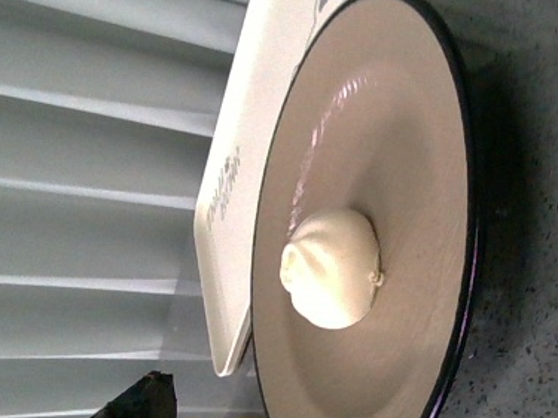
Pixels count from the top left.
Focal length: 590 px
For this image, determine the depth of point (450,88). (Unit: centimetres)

19.5 centimetres

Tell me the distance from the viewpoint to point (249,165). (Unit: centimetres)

58.9 centimetres

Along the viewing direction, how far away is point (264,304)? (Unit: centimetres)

35.5 centimetres

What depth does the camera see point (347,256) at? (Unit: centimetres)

26.2 centimetres

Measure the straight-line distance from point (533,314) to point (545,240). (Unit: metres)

0.027 metres

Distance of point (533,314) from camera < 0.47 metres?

Yes

